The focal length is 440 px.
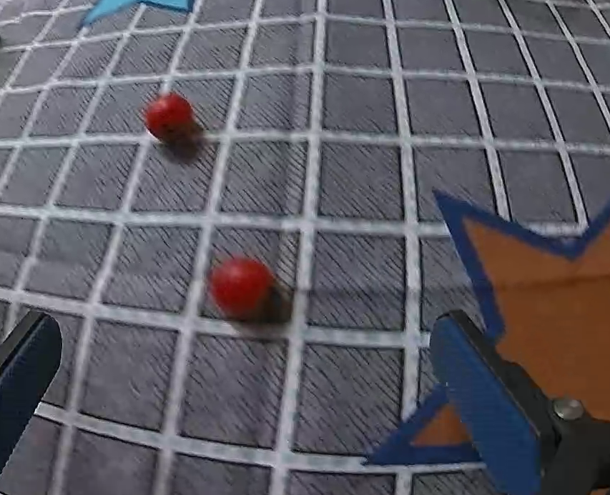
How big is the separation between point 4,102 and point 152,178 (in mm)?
131

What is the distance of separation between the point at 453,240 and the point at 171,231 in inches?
4.31

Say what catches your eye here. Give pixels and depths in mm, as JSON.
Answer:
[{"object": "checked tablecloth", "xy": [327, 103], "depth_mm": 193}]

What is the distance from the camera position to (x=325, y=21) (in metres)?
0.221

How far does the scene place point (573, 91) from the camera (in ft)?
0.635

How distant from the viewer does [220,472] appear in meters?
0.128

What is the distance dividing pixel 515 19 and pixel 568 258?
15.6cm

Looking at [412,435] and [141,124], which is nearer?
[412,435]

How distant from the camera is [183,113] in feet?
0.587

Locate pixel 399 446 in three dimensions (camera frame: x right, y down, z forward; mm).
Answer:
(32, 65, 131)

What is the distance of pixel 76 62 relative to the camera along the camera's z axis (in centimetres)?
22.1

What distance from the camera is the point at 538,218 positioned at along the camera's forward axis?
0.164 m

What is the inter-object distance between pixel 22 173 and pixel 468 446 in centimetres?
22.8

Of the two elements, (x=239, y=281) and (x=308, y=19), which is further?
(x=308, y=19)

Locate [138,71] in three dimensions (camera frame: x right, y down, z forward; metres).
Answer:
(-0.089, -0.094, 0.212)

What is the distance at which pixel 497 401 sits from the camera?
82 millimetres

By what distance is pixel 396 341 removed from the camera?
0.482 ft

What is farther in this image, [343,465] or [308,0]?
[308,0]
